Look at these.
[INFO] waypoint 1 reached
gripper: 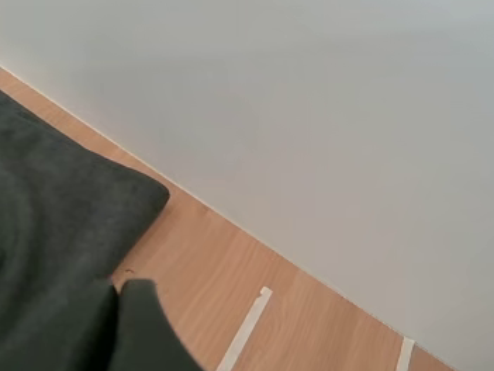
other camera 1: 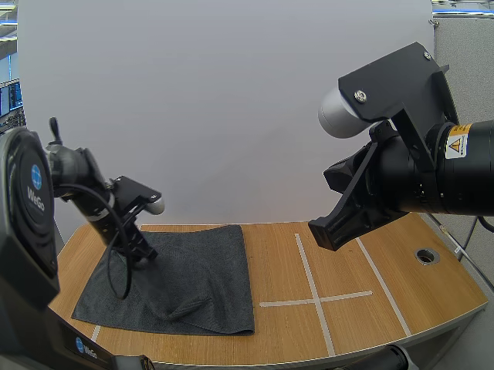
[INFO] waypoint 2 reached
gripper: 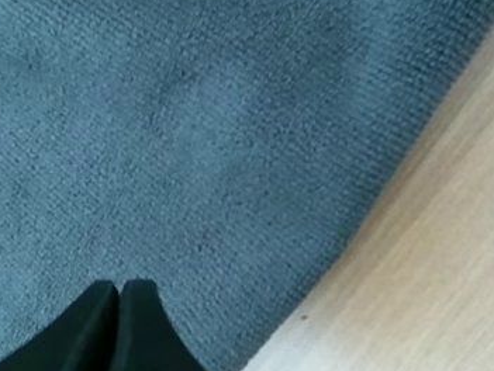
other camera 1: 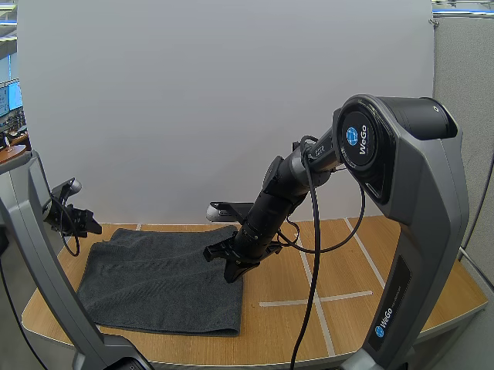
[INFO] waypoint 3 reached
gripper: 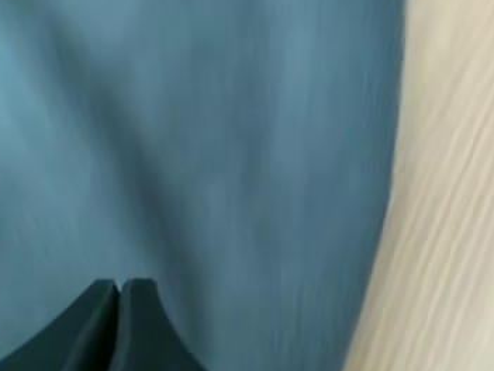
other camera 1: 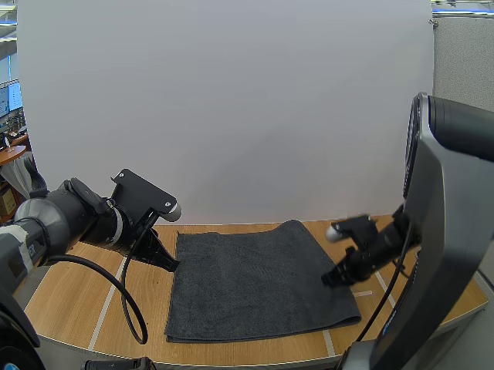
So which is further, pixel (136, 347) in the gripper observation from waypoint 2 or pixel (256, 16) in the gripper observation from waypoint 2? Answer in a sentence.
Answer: Out of pixel (136, 347) in the gripper observation from waypoint 2 and pixel (256, 16) in the gripper observation from waypoint 2, the one further from the camera is pixel (256, 16) in the gripper observation from waypoint 2.
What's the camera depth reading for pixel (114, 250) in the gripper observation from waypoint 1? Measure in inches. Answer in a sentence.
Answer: The camera sees pixel (114, 250) in the gripper observation from waypoint 1 at a depth of 21.7 inches.
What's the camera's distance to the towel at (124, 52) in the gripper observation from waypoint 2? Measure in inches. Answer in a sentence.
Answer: The depth of the towel at (124, 52) in the gripper observation from waypoint 2 is 6.4 inches.
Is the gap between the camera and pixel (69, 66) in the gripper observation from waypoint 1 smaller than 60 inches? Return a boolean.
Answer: True
